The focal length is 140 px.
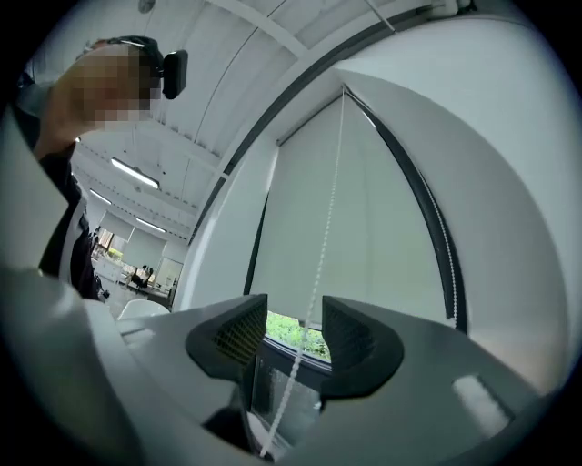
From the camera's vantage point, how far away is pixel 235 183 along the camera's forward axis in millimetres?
737

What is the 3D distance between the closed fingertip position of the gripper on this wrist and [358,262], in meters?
0.269

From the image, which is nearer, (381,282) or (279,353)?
(381,282)

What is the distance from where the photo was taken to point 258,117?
3.396 ft

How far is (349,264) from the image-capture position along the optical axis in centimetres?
33.3

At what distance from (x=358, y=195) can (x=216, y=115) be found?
1743 mm

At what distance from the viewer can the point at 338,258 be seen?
36.2 cm

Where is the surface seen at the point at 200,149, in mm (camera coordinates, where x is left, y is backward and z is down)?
(1283, -1500, -1098)

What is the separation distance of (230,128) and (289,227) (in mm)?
1550

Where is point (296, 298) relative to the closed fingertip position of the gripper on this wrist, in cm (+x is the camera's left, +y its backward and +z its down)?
(-1.4, -30.3, 16.5)

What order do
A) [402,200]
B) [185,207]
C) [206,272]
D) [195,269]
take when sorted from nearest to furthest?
[402,200], [206,272], [195,269], [185,207]

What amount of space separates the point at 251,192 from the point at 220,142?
1305mm

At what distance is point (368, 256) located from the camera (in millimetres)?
305

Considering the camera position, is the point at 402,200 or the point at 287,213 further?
the point at 287,213

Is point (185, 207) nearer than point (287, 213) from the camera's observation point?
No

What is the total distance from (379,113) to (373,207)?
42.2 centimetres

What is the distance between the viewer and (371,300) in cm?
26.0

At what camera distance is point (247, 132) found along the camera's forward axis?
46.01 inches

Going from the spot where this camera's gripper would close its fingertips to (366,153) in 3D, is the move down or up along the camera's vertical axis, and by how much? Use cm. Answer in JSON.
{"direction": "up", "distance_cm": 32.4}

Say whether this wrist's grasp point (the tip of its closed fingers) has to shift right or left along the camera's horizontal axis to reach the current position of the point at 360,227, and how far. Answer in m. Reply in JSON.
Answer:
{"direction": "right", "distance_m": 0.184}

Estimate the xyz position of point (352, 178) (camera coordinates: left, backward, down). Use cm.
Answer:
(-19.4, -42.7, -17.3)

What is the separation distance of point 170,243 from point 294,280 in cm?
627.5

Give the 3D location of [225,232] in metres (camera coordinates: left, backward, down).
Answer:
(0.340, -0.629, 0.011)

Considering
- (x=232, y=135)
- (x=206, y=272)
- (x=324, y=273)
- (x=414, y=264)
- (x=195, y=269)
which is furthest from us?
(x=232, y=135)

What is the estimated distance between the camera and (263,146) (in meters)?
0.995

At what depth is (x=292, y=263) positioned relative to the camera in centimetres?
48.5

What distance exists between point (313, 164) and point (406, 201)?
475mm
